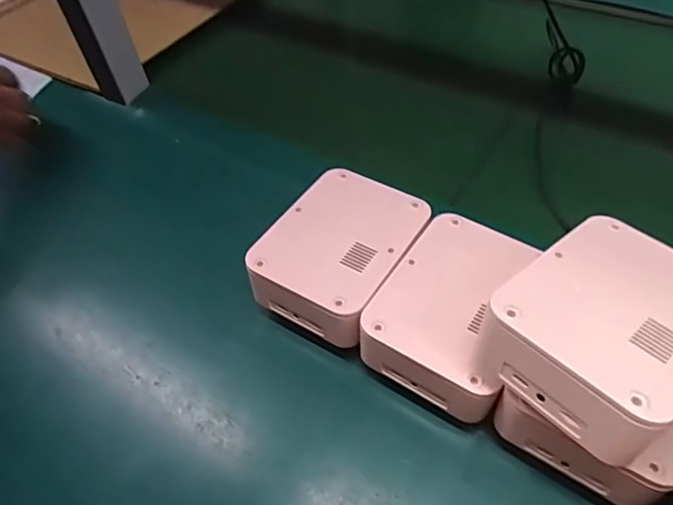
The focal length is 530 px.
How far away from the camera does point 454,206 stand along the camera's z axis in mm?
486

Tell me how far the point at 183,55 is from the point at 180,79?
3.3cm

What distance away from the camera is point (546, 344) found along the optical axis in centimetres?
26.3

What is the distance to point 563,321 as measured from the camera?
271mm

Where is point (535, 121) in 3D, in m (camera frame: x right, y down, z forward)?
(0.196, -0.129, 0.518)

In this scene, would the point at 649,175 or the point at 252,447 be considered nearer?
the point at 252,447

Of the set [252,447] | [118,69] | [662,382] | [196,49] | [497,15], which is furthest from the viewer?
[497,15]

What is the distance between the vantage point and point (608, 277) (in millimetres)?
295

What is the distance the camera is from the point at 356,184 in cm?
43.5

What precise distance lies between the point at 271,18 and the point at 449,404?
2.030 feet

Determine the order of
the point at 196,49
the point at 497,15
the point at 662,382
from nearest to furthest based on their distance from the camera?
1. the point at 662,382
2. the point at 196,49
3. the point at 497,15

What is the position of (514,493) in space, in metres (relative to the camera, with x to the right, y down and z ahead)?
(0.113, 0.153, 0.336)

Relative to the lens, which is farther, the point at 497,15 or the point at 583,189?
the point at 497,15

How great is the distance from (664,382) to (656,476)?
62 mm

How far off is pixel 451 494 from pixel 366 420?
0.234 ft

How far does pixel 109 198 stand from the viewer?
0.607 meters

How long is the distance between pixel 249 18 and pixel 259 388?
0.543 meters

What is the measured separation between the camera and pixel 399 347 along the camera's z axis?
1.098 feet

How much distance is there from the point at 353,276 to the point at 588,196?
0.241 metres

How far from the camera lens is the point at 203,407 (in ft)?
1.256

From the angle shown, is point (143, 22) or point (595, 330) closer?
point (595, 330)

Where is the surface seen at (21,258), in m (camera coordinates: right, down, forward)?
(-0.368, 0.008, 0.618)

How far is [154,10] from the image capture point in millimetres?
710
